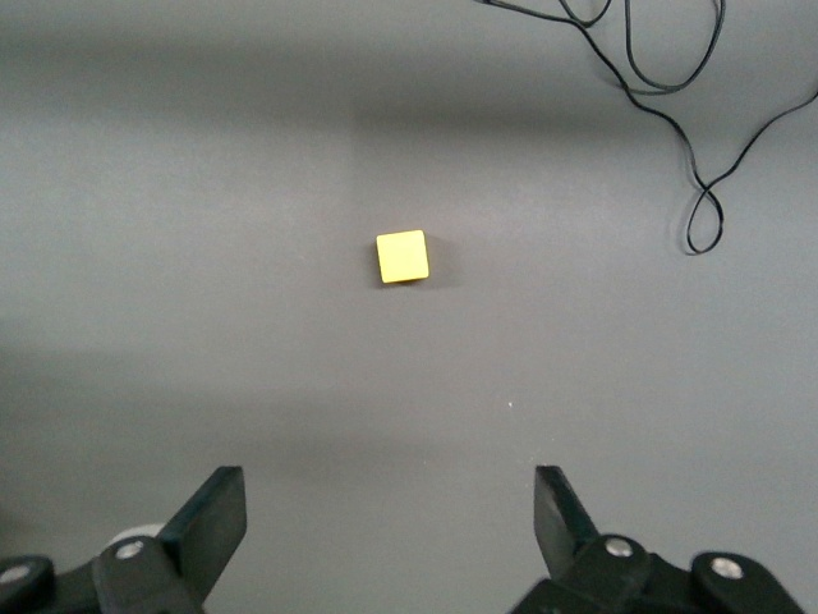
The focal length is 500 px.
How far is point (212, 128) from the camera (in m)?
0.567
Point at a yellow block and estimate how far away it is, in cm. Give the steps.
Pixel: (401, 250)
Endpoints: (378, 260), (426, 253)
Apparent span = √((426 - 378)² + (260 - 253)²) = 49 px
True span ≈ 5.2 cm
Distance from the camera = focal length × true span / apparent span = 500 × 5.2 / 49 = 53.1 cm
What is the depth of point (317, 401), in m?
0.593
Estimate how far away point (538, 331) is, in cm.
57.7
